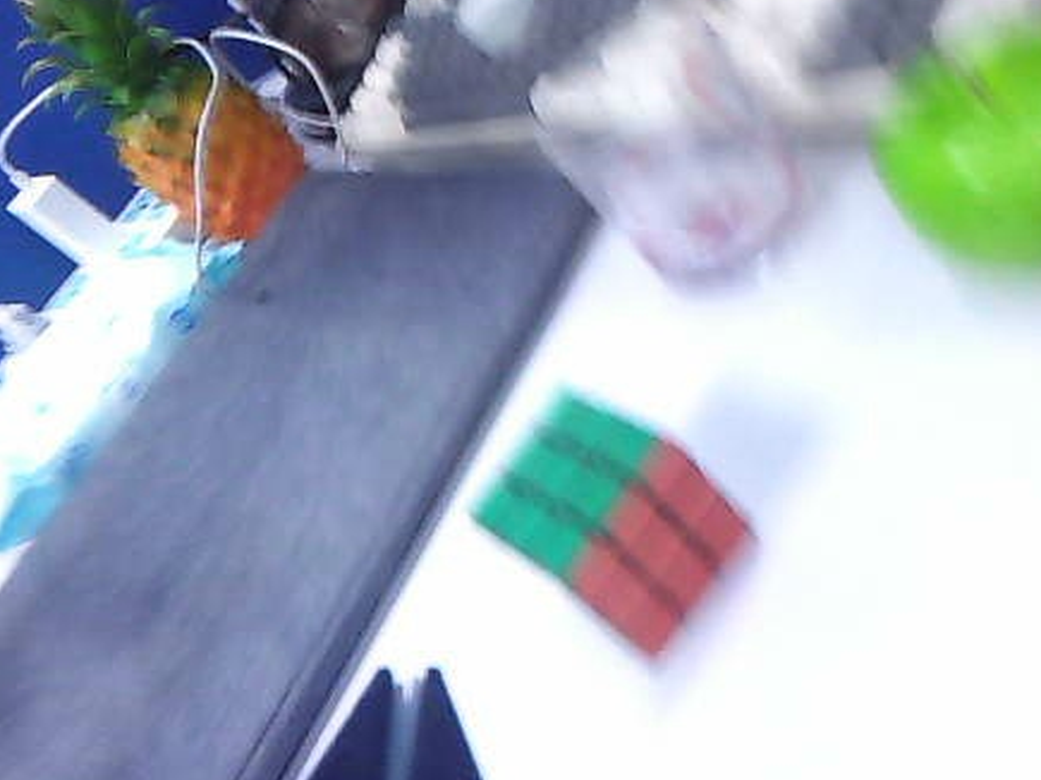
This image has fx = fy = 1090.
Prompt: How long does the cube measure from end to end (cm)?
Response: 7.6 cm

Prompt: What would you say the width of the cube is (cm)?
Response: 5.4 cm

